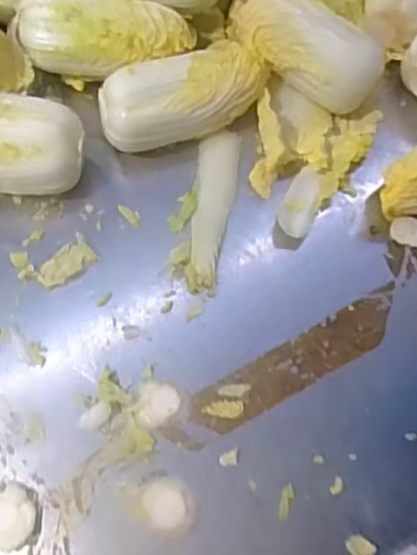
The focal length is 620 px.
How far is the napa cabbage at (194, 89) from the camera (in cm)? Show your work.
Opposite edges: (100, 119), (270, 72)
True size: about 15.0 cm
Size in the image = sqrt((270 - 100)^2 + (119 - 72)^2) = 176 px
Depth = focal length * true size / size in the image = 620 * 15.0 / 176 = 52.8 cm
